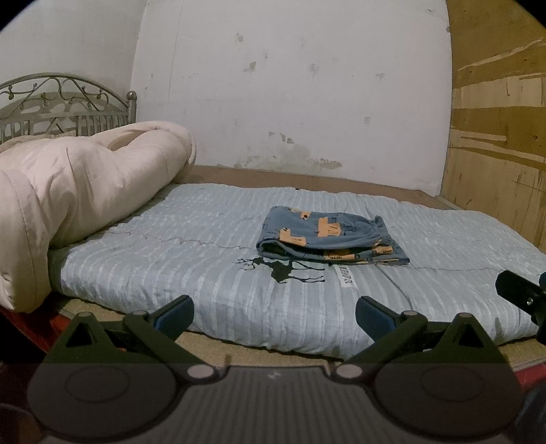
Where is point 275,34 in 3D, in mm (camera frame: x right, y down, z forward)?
(-7, -1400, 1318)

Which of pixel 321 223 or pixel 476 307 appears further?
pixel 321 223

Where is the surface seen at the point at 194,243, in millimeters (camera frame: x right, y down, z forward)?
(-140, 8, 419)

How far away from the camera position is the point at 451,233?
57.6 centimetres

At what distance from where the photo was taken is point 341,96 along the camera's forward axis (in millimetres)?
1440

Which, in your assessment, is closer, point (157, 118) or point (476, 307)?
point (476, 307)

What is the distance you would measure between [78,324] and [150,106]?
206.8cm

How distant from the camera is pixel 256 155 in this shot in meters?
1.669

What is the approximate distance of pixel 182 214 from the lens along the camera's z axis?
0.568 m

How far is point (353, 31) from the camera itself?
123.5 cm

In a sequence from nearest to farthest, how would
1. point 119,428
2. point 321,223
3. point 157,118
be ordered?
point 119,428 → point 321,223 → point 157,118

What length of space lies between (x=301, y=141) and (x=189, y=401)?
5.585ft

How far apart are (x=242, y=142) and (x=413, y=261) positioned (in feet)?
4.951

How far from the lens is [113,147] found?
87.1 cm

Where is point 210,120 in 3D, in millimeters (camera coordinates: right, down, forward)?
(-464, -835, 1606)

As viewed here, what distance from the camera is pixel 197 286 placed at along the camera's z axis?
0.270 meters

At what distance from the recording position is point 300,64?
54.79 inches

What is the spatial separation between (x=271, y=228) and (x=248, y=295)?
153mm

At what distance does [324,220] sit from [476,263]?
33.9cm

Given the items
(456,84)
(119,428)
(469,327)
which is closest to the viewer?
(119,428)

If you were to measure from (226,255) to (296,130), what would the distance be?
1428 millimetres

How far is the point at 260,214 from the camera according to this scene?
595 mm

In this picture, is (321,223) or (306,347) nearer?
(306,347)
